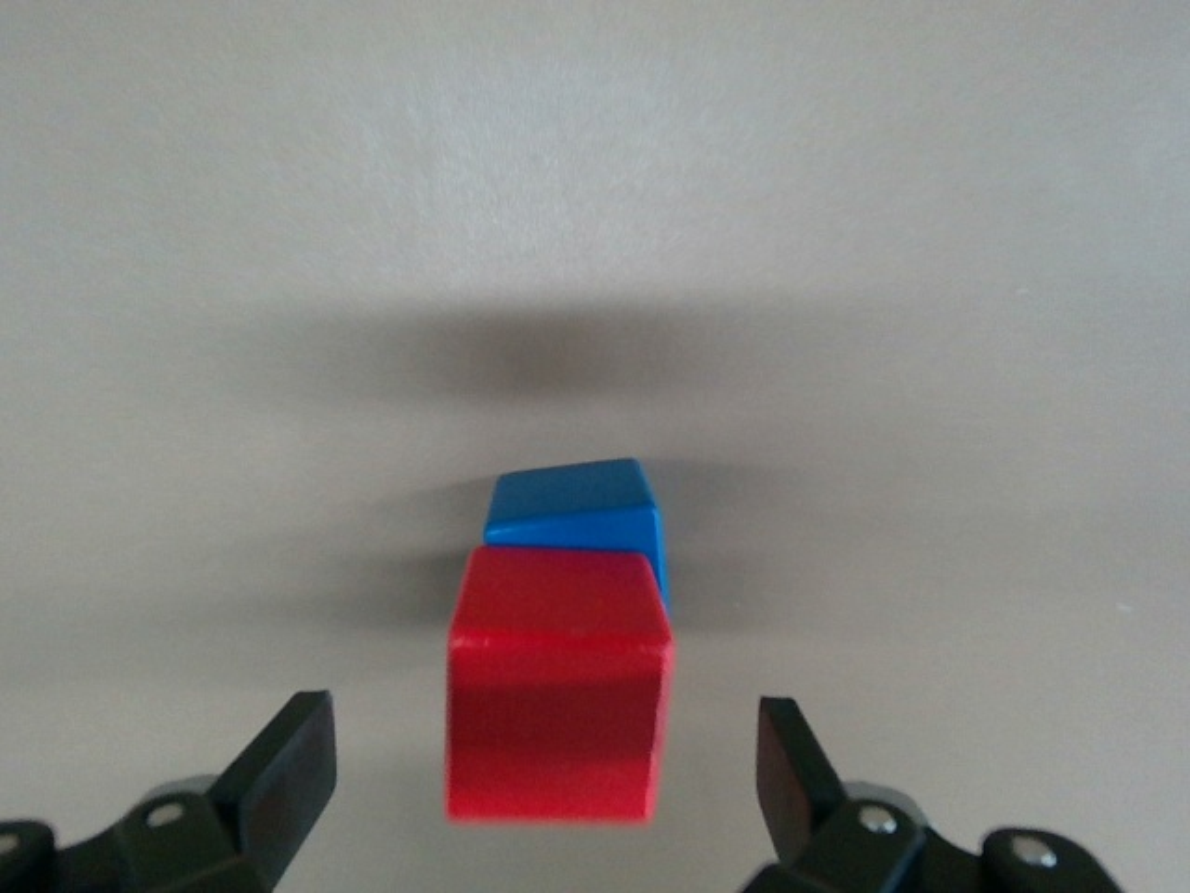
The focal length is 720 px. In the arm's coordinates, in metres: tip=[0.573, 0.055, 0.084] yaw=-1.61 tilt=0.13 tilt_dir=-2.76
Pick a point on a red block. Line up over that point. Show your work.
Red block: pixel (558, 683)
Going straight down, the gripper lands at: (552, 711)
Error right in the image ≈ 0.002 m
Error up in the image ≈ 0.012 m
Image right, in the arm's axes = (cos(yaw), sin(yaw)) = (cos(-1.61), sin(-1.61)) = (-0.039, -0.999)
Image up, in the arm's axes = (-sin(yaw), cos(yaw)) = (0.999, -0.039)
Move = error right × image right + error up × image up = 0.002 × (-0.039, -0.999) + 0.012 × (0.999, -0.039) = (0.012, -0.002) m
New position = tip + move = (0.573, 0.055) + (0.012, -0.002) = (0.585, 0.053) m
Distance to move = √(0.012² + (-0.002)²) = 0.012 m
Already lined up (within 0.02 m)? 0.012 < 0.02, so yes
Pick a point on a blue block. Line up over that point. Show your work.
Blue block: pixel (581, 505)
Going straight down, the gripper lands at: (552, 711)
Error right in the image ≈ 0.009 m
Error up in the image ≈ 0.031 m
Image right, in the arm's axes = (cos(yaw), sin(yaw)) = (cos(-1.61), sin(-1.61)) = (-0.039, -0.999)
Image up, in the arm's axes = (-sin(yaw), cos(yaw)) = (0.999, -0.039)
Move = error right × image right + error up × image up = 0.009 × (-0.039, -0.999) + 0.031 × (0.999, -0.039) = (0.031, -0.010) m
New position = tip + move = (0.573, 0.055) + (0.031, -0.010) = (0.604, 0.045) m
Distance to move = √(0.031² + (-0.010)²) = 0.033 m
Already lined up (within 0.02 m)? 0.033 ≥ 0.02, so no
